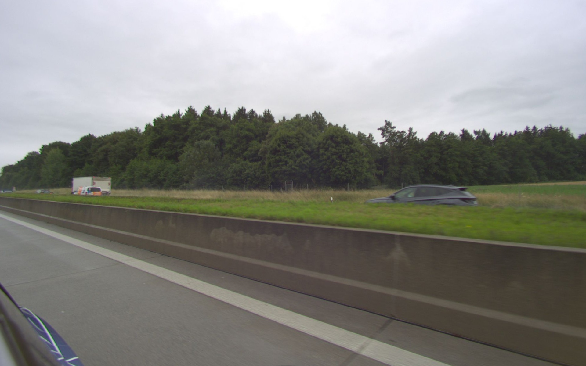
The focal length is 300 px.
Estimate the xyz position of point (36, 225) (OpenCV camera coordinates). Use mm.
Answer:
(-10686, 1802, 12891)

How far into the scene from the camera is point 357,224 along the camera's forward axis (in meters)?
4.08

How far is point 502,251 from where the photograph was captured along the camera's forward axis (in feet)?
9.29

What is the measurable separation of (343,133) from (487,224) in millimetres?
38655

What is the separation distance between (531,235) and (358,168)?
38797 mm

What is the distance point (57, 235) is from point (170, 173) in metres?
64.4

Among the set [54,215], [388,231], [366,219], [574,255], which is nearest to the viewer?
[574,255]

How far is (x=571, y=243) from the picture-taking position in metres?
2.71

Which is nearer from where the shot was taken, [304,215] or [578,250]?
[578,250]

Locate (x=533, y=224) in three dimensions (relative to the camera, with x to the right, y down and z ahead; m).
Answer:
(3.19, 0.53, 3.96)

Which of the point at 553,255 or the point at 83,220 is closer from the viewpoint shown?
the point at 553,255

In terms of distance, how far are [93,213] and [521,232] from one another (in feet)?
35.9

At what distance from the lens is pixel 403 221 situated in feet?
14.4

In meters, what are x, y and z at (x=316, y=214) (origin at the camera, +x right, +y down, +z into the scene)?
(0.49, 0.57, 5.42)

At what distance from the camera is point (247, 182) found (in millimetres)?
56235

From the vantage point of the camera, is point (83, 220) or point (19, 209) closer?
point (83, 220)

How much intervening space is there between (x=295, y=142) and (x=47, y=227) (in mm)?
33085

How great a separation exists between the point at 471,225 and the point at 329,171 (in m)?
37.4

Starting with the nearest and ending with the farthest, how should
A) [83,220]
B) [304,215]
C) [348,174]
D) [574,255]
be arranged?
[574,255] → [304,215] → [83,220] → [348,174]

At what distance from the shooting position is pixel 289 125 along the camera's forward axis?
58557 mm

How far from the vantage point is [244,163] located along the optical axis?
65.7m

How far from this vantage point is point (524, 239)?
2.92 meters

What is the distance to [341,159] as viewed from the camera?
134ft
